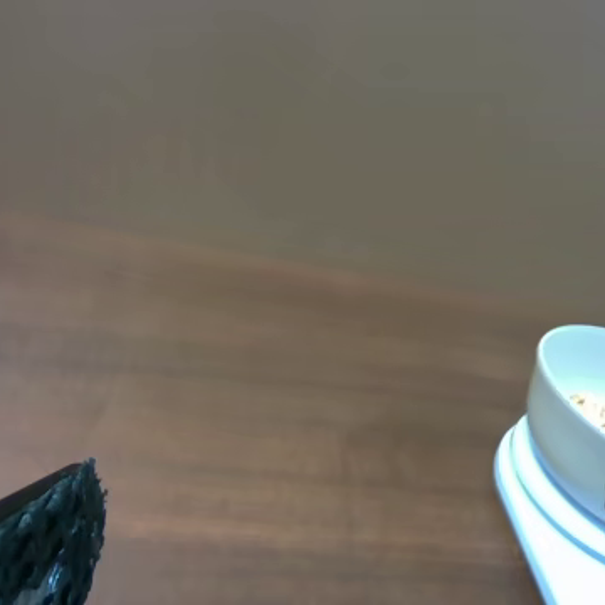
**Question:** What's the lateral misalignment of the white kitchen scale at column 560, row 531 relative to the jaws?
**Answer:** right by 0.114 m

**Question:** How far are the pincers' tips from the white bowl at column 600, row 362?
**Answer:** about 0.363 m

**Question:** What's the along-axis gap between the gripper tips and the white kitchen scale?
**Answer:** about 0.160 m

**Question:** Please report the up or down distance, in the wrist camera image, between the gripper's pointing line and the white kitchen scale.
**Answer:** down by 0.192 m

